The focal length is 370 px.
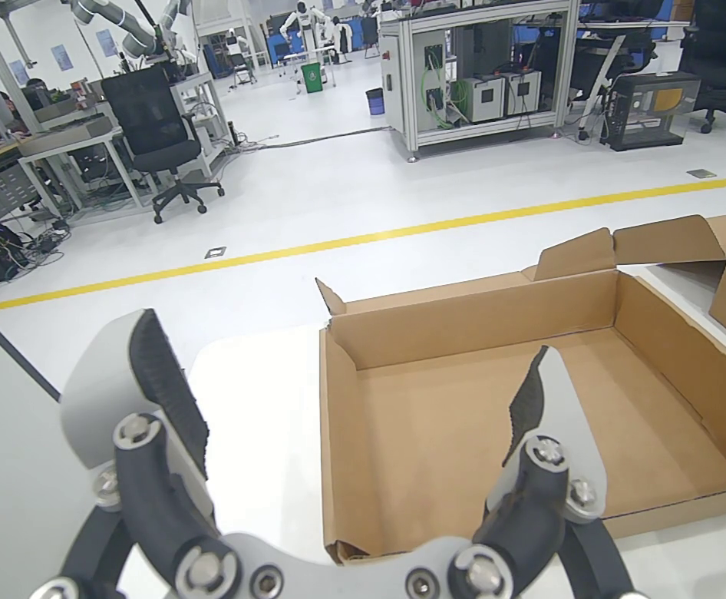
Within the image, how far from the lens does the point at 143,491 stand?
0.222ft

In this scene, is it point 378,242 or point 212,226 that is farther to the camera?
point 212,226

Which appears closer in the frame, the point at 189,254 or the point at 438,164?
the point at 189,254

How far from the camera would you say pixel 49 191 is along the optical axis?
3.247 m

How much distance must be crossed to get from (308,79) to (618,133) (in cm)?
461.0

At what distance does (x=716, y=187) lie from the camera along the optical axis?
2.064 metres

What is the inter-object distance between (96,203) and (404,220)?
3.155m

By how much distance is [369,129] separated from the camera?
387.1 cm

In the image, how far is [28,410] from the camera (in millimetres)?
459

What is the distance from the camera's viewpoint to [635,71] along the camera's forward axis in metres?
2.658

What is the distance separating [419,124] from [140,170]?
217.9 centimetres

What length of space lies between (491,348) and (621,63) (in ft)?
10.900

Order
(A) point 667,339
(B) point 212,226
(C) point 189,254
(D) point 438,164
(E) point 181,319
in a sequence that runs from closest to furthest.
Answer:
(A) point 667,339
(E) point 181,319
(C) point 189,254
(B) point 212,226
(D) point 438,164

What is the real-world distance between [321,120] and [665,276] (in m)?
4.520

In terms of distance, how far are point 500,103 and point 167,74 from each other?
2.784m

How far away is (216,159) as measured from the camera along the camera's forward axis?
12.408 feet

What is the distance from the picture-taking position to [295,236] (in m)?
2.306

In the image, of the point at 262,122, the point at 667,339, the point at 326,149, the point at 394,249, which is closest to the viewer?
the point at 667,339

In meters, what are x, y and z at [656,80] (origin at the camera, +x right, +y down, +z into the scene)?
(1.859, -1.391, 2.364)

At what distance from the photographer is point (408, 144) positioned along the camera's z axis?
9.850ft

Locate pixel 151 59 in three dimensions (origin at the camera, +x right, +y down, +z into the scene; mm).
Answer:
(-1897, -2162, 3243)

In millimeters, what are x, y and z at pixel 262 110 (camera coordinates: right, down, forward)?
(-1393, -2631, 5178)

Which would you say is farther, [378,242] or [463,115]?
[463,115]
